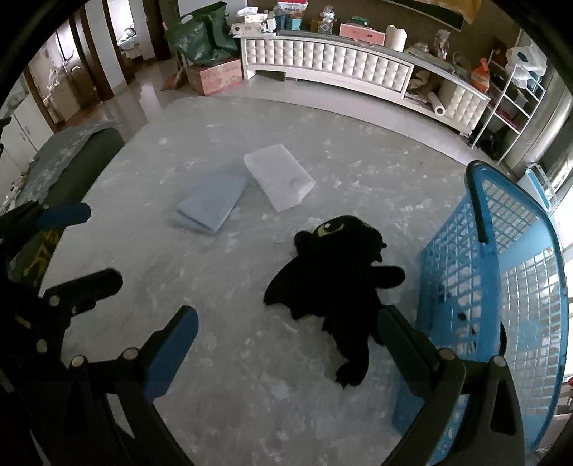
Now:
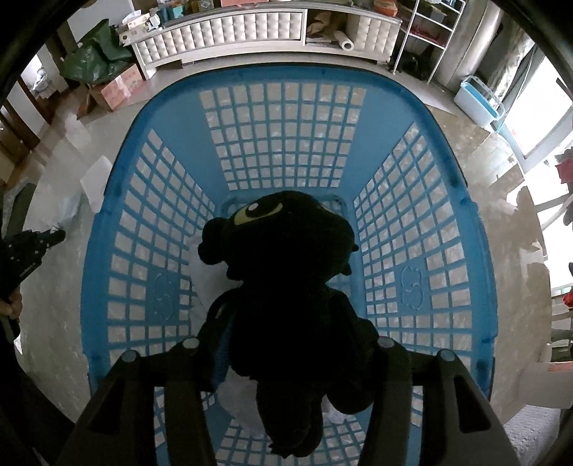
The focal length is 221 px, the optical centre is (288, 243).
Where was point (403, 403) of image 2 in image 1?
on the gripper
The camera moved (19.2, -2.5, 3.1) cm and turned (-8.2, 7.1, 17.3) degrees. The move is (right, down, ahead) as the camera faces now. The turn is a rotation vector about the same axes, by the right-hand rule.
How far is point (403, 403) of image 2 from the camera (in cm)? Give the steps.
Match in image 1: it moves with the camera, so can't triangulate
Estimated depth: about 4.5 cm
